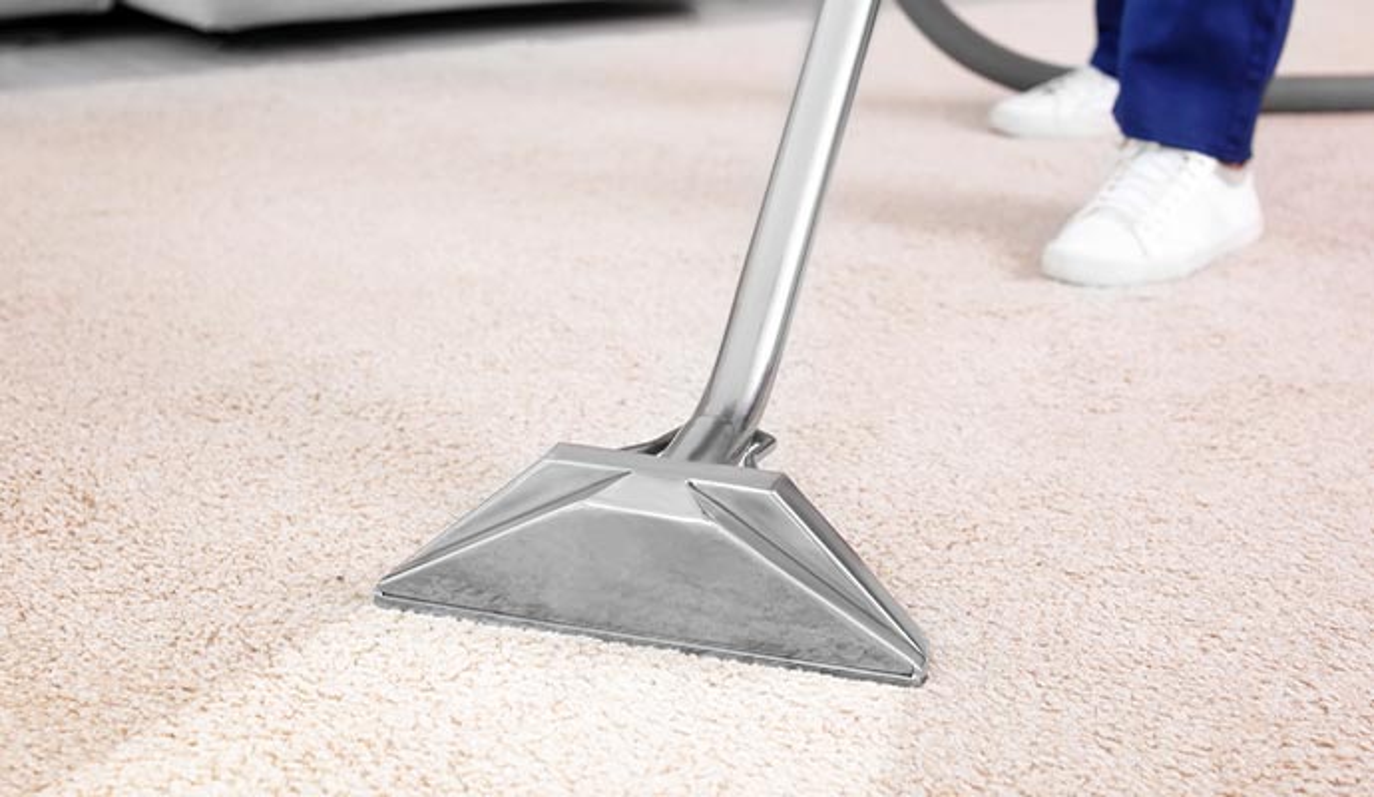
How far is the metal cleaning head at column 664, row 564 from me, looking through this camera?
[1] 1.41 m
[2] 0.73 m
[1] 1.41 m
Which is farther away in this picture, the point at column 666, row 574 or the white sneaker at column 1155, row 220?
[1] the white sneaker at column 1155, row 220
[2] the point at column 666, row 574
[1] the white sneaker at column 1155, row 220
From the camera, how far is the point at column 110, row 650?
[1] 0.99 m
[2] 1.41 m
[2] 1.41 m
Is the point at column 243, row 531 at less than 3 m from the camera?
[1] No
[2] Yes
[2] Yes
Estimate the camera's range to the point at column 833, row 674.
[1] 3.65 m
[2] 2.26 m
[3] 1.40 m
[3] 1.40 m
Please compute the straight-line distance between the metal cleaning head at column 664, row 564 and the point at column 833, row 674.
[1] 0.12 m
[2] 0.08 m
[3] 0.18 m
[1] 0.12 m
